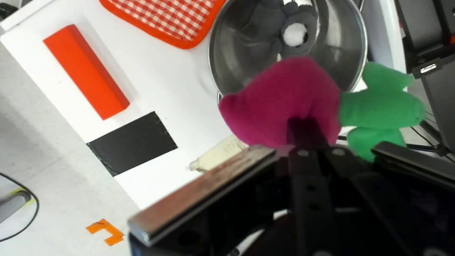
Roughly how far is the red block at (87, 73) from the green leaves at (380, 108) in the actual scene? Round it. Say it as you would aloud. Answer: ten inches
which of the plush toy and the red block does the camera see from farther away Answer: the red block
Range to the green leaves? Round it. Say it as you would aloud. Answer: six inches
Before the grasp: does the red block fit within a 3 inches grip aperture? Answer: yes
